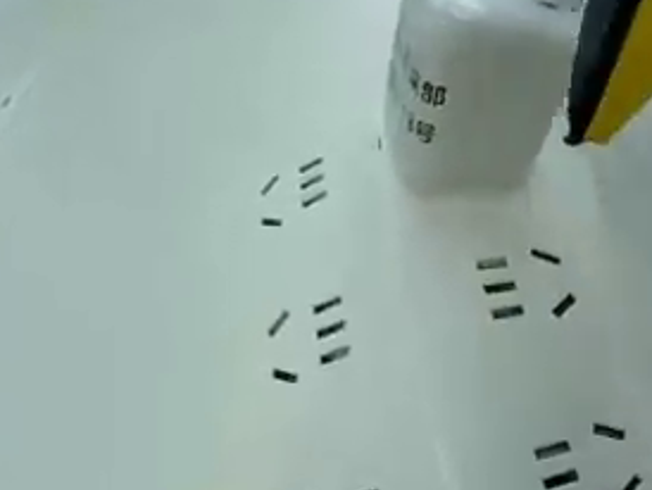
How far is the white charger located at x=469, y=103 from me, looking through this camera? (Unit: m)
That's 0.103 meters.
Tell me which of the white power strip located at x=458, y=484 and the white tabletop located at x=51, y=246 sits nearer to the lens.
That would be the white power strip.
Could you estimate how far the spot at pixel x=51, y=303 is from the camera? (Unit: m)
Around 0.191 meters.
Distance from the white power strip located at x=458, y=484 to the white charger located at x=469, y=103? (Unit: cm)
About 8.2 centimeters.
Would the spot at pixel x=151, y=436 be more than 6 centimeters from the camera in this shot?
yep
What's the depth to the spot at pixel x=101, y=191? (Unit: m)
Looks like 0.217 meters.
